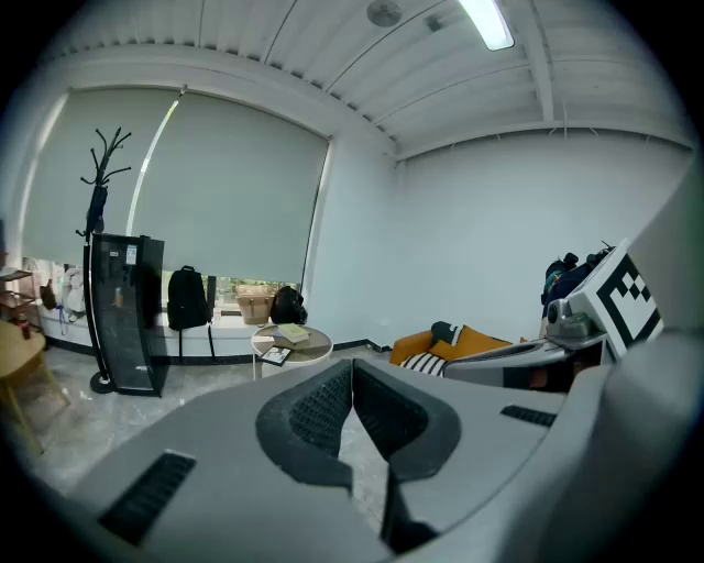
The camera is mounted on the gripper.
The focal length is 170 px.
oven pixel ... can't see any oven
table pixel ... (310, 352)
